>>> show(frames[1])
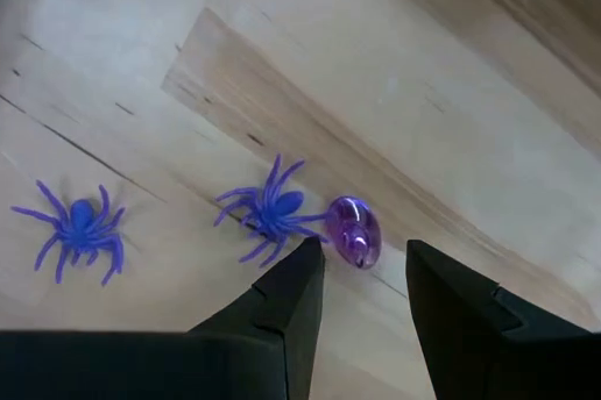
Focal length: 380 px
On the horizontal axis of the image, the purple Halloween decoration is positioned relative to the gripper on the left.
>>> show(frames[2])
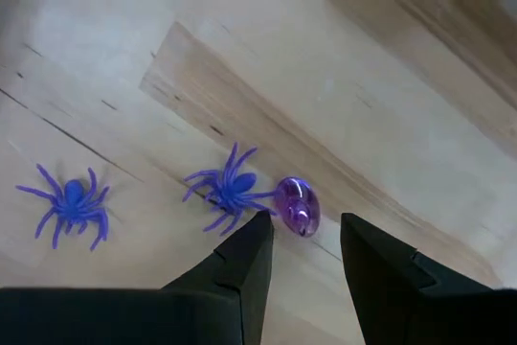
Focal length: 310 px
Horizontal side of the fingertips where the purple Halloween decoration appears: left
